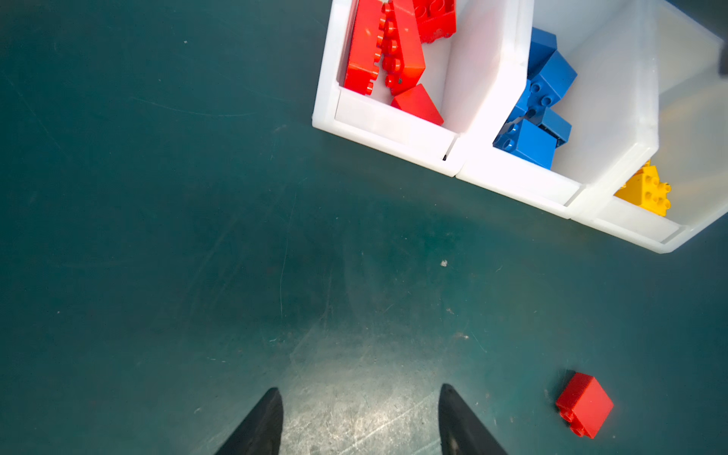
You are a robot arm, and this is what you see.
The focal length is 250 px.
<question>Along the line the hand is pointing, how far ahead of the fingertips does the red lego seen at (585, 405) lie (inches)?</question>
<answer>~2.9 inches</answer>
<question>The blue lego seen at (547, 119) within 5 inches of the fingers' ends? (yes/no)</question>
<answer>No</answer>
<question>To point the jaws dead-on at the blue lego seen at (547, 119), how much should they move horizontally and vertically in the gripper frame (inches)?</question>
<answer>Right 6.5 inches; up 2.9 inches</answer>
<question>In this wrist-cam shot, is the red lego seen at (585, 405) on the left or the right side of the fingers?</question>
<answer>Right</answer>
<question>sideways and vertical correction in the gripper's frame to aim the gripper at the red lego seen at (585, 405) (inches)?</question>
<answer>Right 7.7 inches; down 5.3 inches</answer>
